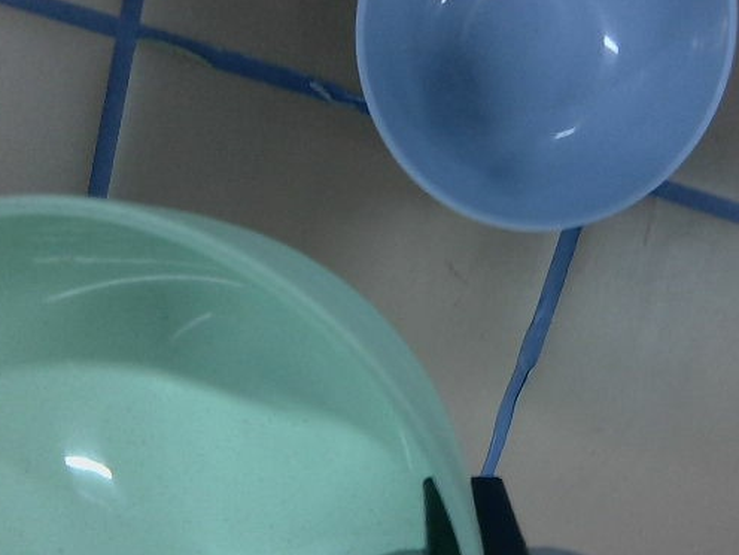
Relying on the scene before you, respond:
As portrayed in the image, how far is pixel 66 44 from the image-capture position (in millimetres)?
350

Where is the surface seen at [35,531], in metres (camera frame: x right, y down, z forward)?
(-0.081, 0.062, 0.173)

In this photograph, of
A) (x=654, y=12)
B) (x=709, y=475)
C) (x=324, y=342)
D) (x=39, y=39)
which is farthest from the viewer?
(x=709, y=475)

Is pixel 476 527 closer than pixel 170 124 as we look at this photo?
Yes

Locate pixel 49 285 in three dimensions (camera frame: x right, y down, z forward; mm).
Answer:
(-75, 2, 166)

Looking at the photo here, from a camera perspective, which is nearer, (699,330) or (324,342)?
(324,342)

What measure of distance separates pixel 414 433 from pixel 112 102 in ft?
0.903

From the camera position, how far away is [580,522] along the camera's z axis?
0.393 m

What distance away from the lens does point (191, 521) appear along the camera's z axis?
17.6 cm

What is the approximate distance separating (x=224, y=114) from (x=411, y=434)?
9.59 inches

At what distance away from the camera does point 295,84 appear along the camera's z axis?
34.8cm

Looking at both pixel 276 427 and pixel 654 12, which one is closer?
pixel 276 427

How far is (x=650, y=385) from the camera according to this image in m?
0.372

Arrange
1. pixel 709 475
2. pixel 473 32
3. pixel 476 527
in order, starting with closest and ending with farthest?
pixel 476 527 → pixel 473 32 → pixel 709 475

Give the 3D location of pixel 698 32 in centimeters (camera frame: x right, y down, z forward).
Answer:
(13.7, -10.2, 28.0)

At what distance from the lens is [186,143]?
14.08 inches

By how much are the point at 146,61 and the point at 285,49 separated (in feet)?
0.228

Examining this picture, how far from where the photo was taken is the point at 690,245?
0.355m

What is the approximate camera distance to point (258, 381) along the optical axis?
0.169m

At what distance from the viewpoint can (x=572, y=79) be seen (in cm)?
32.9

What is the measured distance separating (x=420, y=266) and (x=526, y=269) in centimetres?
5.6

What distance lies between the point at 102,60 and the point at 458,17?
17.8cm

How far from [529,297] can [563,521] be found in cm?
13.5
